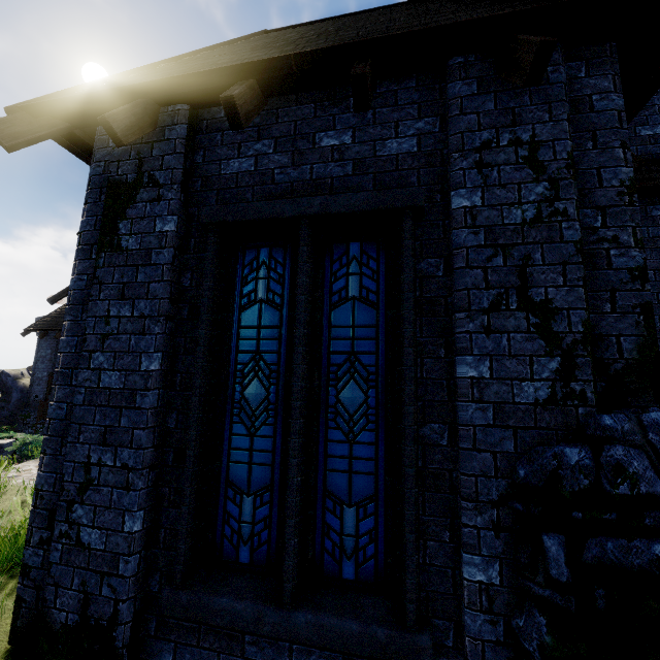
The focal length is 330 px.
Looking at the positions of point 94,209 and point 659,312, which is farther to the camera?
point 659,312

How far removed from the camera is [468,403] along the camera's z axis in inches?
104

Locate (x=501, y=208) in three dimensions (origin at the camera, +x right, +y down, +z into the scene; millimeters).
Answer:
(1480, -1044, 2844)

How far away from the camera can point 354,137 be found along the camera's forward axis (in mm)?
3504

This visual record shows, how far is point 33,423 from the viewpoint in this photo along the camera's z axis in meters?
21.4

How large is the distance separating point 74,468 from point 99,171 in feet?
11.5

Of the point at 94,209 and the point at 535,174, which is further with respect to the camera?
the point at 94,209

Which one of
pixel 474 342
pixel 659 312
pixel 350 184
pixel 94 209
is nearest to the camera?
pixel 474 342

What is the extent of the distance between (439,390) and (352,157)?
252cm

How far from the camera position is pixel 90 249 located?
399 centimetres

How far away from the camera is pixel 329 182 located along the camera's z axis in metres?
3.48

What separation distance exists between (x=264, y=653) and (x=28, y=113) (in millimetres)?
6275

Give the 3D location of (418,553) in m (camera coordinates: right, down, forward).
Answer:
(0.72, 1.83, 2.71)

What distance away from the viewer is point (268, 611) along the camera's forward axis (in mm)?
2770

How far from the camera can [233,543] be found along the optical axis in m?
3.18

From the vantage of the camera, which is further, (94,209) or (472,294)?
(94,209)

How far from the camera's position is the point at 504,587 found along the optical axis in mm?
2391

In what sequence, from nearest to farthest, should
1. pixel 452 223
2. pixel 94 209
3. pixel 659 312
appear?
pixel 452 223 → pixel 94 209 → pixel 659 312

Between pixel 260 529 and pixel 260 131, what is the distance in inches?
166

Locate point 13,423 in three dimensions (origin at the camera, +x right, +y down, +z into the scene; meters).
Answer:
(-20.71, 6.12, 21.62)

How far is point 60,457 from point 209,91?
170 inches

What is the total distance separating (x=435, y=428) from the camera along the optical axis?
286 centimetres

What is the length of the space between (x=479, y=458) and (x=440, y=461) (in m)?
0.35
